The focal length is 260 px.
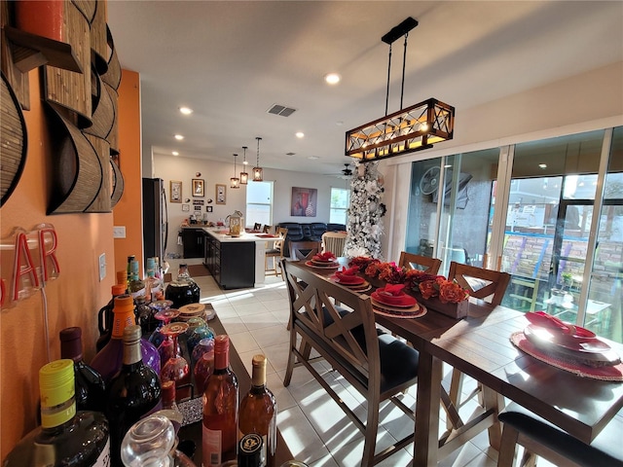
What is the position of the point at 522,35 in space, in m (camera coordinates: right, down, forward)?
(1.48, -1.39, 1.84)

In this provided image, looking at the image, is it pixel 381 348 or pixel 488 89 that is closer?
pixel 381 348

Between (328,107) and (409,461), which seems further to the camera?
(328,107)

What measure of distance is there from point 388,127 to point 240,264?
3.40 metres

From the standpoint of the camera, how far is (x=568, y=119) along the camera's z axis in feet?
7.89

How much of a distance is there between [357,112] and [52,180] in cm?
337

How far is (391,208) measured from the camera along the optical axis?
4473mm

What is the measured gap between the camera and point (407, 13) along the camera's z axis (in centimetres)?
168

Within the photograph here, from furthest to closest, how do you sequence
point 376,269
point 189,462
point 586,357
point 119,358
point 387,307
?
1. point 376,269
2. point 387,307
3. point 586,357
4. point 119,358
5. point 189,462

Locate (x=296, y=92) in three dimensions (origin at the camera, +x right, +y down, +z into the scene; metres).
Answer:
(-0.17, -1.57, 2.92)

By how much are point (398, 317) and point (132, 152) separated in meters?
2.96

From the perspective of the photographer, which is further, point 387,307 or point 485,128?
point 485,128

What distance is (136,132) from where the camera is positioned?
270 cm

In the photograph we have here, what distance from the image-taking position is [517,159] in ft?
9.46

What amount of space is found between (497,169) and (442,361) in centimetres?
274

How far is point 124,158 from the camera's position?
8.78ft

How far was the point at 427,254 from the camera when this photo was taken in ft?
13.2

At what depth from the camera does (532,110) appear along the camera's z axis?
8.66 feet

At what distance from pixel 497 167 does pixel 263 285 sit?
390 centimetres

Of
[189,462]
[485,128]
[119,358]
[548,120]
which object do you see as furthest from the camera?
[485,128]

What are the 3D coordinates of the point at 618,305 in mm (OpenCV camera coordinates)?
(2687, 634, 2293)

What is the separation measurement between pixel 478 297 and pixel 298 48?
2347 mm

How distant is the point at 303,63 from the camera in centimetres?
232
